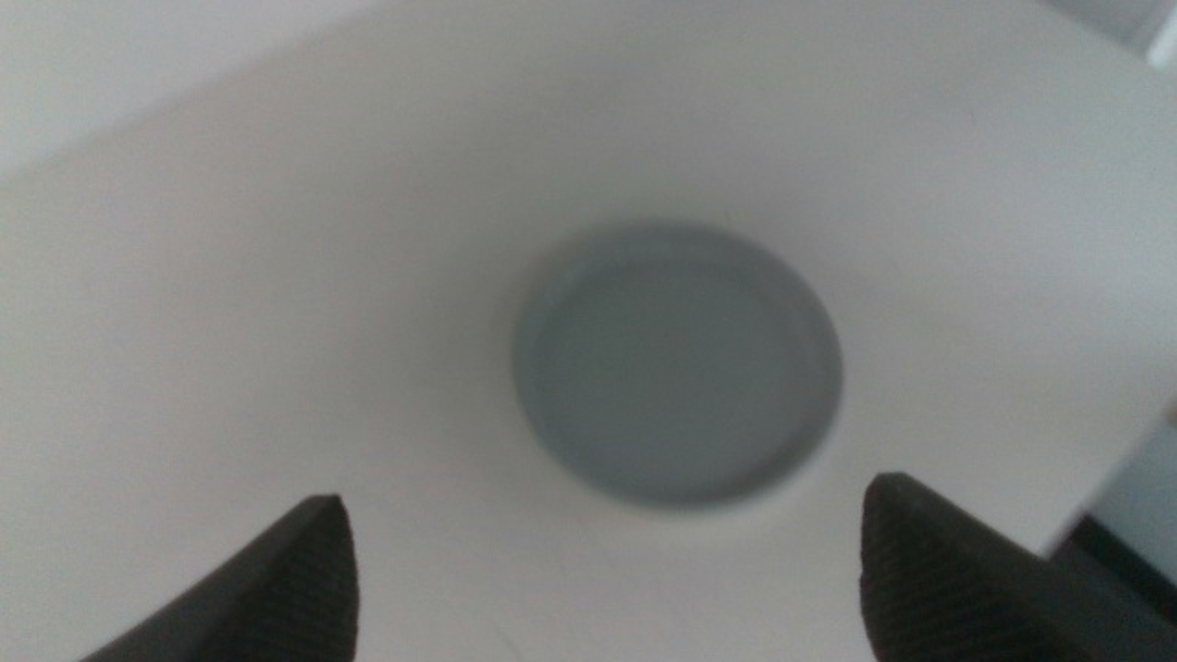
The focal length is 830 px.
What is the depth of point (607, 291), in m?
0.502
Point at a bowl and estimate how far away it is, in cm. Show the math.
Pixel: (679, 361)
Edge pixels: (514, 365), (841, 365)
Span in pixels = 841 - 514 = 327 px
Real span ~ 18.1 cm
Depth = focal length * real span / span in pixels = 830 * 18.1 / 327 = 45.9 cm
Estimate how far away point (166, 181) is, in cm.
56.8
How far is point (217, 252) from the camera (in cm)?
53.0
